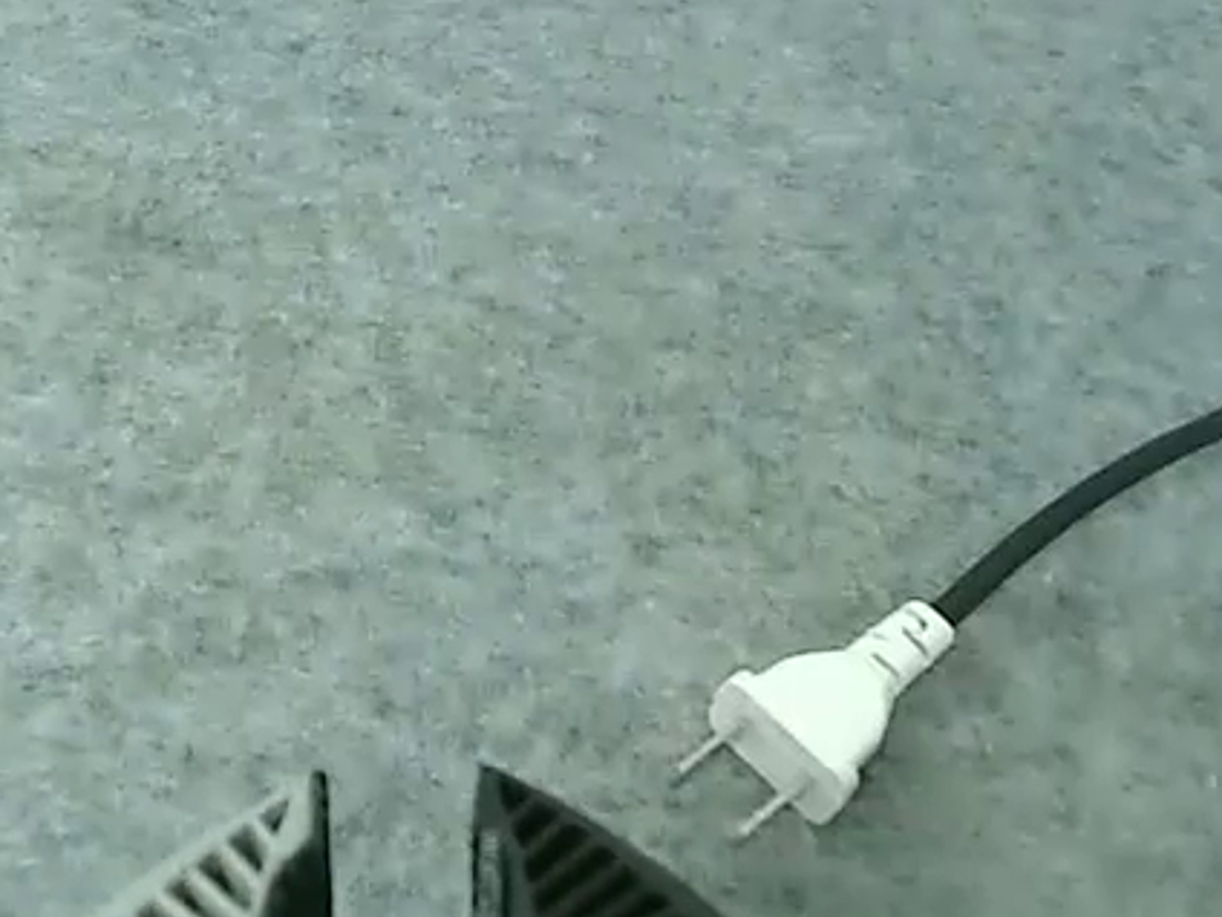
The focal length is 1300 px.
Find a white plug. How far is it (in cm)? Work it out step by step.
Pixel: (802, 719)
Opposite edges: (759, 673), (875, 749)
Size in pixels = √((875 − 759)² + (749 − 673)²) = 139 px
True size ≈ 2.0 cm
Distance = focal length × true size ÷ size in pixels = 1300 × 2.0 ÷ 139 = 18.7 cm
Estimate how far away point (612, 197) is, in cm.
26.8
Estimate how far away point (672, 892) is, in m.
0.11
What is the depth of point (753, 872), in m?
0.19
